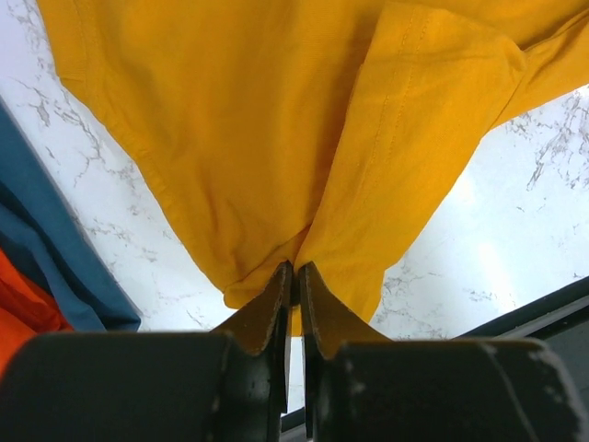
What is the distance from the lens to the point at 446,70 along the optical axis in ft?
0.520

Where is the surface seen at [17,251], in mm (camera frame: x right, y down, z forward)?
(-163, 17, 206)

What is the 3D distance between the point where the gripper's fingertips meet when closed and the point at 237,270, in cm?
5.8

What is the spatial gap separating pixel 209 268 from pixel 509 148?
0.194 m

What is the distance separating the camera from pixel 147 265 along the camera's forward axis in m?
0.237

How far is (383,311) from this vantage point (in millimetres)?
263

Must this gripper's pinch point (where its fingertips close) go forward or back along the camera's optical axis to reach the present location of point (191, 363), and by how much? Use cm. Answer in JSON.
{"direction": "back", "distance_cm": 11.7}

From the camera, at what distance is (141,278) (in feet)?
0.789

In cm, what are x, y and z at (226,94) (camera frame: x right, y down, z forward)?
(-3.8, -6.6, 18.6)

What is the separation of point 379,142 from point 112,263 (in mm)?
186

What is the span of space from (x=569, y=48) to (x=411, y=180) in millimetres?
115

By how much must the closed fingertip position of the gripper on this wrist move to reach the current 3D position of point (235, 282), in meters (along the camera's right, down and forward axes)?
(-0.034, 0.014, 0.049)

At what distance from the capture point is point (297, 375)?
10.1 cm

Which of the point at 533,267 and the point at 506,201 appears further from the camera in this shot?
the point at 533,267

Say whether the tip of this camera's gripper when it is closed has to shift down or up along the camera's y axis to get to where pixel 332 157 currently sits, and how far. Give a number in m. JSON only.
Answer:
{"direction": "up", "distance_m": 0.051}

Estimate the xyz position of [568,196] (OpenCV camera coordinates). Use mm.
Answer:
(177, -17, 235)

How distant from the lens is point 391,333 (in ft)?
0.892

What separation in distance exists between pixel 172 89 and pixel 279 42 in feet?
0.194

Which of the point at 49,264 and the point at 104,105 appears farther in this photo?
the point at 49,264

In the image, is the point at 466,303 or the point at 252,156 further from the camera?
the point at 466,303

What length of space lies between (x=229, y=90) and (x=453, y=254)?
0.587 feet

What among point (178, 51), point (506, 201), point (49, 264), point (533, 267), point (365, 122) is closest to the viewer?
point (365, 122)

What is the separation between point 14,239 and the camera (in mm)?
204

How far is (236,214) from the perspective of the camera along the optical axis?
0.630 feet

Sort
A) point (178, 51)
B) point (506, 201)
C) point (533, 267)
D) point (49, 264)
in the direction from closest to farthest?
1. point (178, 51)
2. point (49, 264)
3. point (506, 201)
4. point (533, 267)

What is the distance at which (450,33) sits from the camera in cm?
15.9

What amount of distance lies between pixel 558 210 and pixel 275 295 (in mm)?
227
